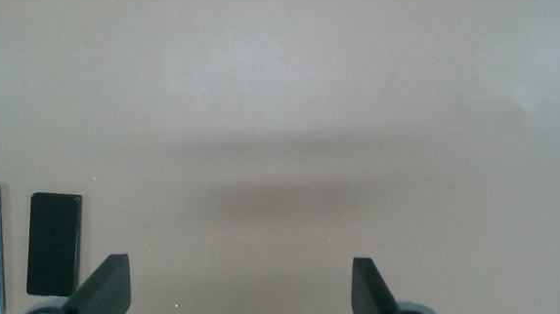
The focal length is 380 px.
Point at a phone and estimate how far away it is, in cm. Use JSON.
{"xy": [55, 241], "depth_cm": 56.3}
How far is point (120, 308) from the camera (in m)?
0.142
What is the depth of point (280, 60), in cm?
55.9
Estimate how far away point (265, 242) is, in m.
0.579
